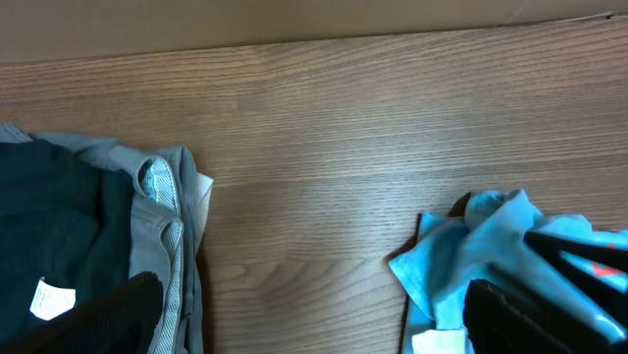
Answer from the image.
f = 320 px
How far must the end effector travel sideways and vertically to aim directly at the small white tag near 53,299?
A. 20.8 cm right, then 12.5 cm down
B. 20.8 cm left, then 12.5 cm down
C. 20.8 cm right, then 12.5 cm up
D. 20.8 cm left, then 12.5 cm up

B. 20.8 cm left, then 12.5 cm down

What's the remaining forward stroke to the small white tag near 53,299?
A. 5.7 cm
B. 2.9 cm
C. 11.2 cm
D. 21.9 cm

C. 11.2 cm

How distant is the blue cloth near 447,250 from the gripper fingertips?
A. 26.4 cm
B. 14.2 cm

A. 26.4 cm

